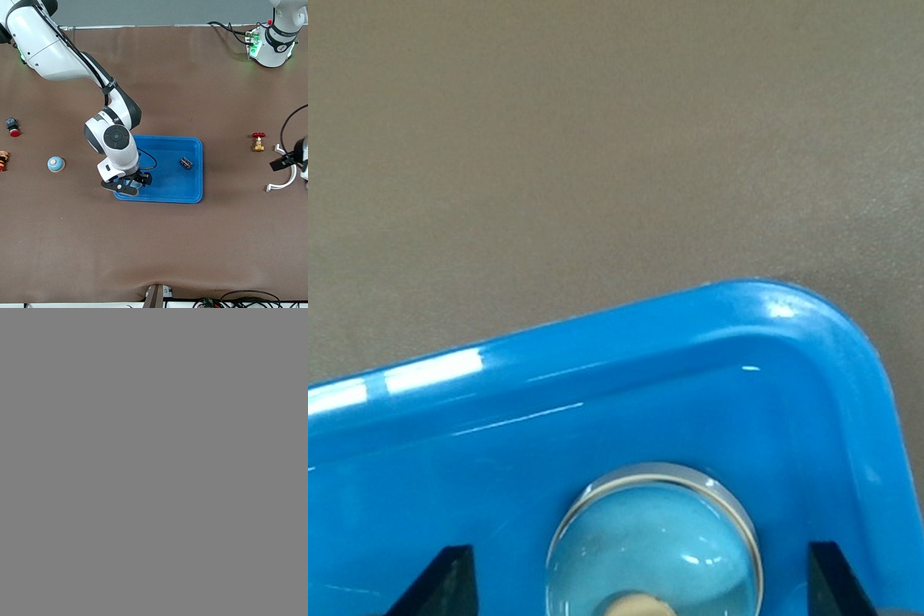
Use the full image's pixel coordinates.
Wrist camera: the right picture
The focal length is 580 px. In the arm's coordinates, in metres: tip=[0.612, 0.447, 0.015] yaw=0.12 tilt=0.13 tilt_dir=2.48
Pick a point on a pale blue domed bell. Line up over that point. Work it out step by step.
Pale blue domed bell: pixel (653, 569)
Going straight down, the gripper lands at: (640, 554)
Error right in the image ≈ 0.006 m
Error up in the image ≈ 0.003 m
Image right, in the arm's axes = (cos(yaw), sin(yaw)) = (cos(0.12), sin(0.12)) = (0.993, 0.120)
Image up, in the arm's axes = (-sin(yaw), cos(yaw)) = (-0.120, 0.993)
Move = error right × image right + error up × image up = 0.006 × (0.993, 0.120) + 0.003 × (-0.120, 0.993) = (0.006, 0.004) m
Goal = tip + move = (0.612, 0.447) + (0.006, 0.004) = (0.618, 0.451) m
Distance to move = √(0.006² + 0.004²) = 0.007 m
Lined up before the move (within 0.02 m)? 0.007 < 0.02, so yes
